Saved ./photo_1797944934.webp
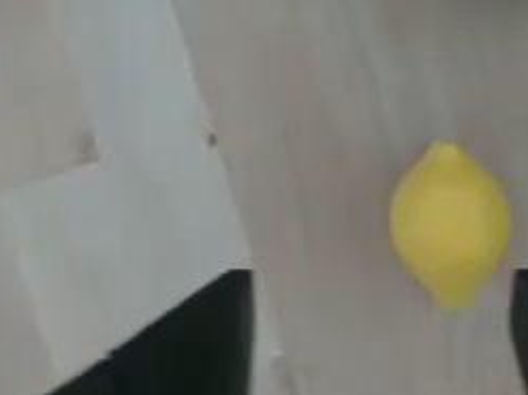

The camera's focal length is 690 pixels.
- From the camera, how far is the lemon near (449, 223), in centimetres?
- Around 23 cm.
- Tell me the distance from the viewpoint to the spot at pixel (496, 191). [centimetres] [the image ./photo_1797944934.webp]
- Around 24 cm.
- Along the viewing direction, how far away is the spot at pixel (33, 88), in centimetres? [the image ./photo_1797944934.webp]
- Around 28 cm.
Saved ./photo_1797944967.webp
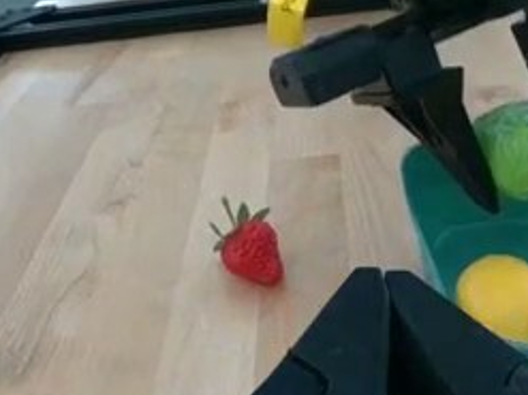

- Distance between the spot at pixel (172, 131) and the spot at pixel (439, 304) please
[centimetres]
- Around 47 cm.
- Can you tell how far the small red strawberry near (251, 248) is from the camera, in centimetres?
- Around 37 cm.
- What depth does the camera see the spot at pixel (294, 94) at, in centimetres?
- Around 26 cm.
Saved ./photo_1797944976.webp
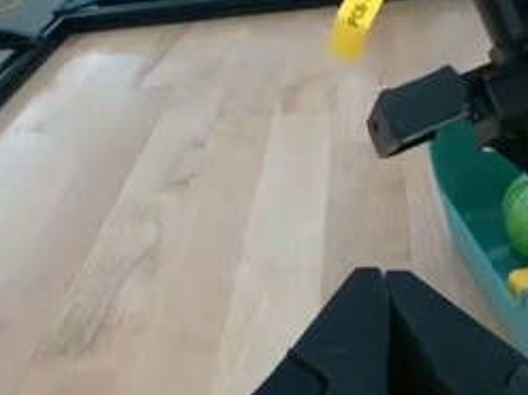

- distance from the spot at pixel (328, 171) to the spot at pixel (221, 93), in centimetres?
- Around 17 cm.
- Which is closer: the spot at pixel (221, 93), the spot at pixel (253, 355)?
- The spot at pixel (253, 355).
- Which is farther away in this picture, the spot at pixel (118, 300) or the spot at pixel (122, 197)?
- The spot at pixel (122, 197).
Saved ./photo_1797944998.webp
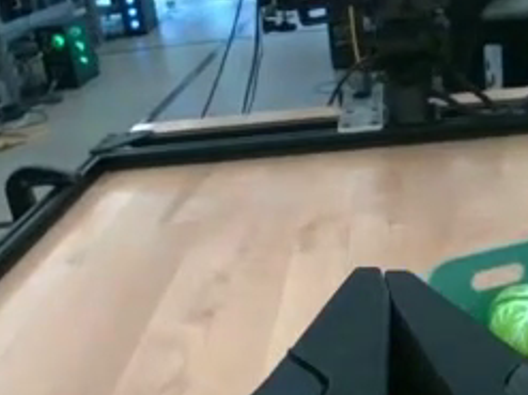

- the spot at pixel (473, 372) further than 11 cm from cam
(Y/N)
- N.
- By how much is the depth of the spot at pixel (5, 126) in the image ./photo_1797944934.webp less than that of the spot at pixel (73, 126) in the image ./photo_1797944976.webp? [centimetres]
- 28 cm.
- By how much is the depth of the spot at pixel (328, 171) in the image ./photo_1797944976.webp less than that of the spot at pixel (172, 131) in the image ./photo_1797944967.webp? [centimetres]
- 10 cm.
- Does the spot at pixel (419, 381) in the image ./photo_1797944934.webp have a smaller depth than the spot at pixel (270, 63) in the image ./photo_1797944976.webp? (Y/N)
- Y.
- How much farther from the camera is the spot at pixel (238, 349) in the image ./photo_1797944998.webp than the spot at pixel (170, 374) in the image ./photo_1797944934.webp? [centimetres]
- 39 cm.
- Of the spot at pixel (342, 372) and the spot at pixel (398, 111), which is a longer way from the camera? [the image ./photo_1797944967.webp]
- The spot at pixel (398, 111).
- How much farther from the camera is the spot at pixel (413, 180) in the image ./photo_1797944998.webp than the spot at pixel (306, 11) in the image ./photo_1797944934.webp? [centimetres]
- 40 cm.
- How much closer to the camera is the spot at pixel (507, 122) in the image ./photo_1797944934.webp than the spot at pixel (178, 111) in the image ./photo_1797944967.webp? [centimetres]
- 31 cm.
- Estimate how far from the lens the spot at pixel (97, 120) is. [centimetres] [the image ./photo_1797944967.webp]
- Around 58 cm.
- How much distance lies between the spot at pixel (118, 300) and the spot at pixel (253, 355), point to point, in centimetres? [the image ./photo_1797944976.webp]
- Around 9 cm.
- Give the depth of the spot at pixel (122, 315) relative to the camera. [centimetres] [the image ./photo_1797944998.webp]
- Around 53 cm.
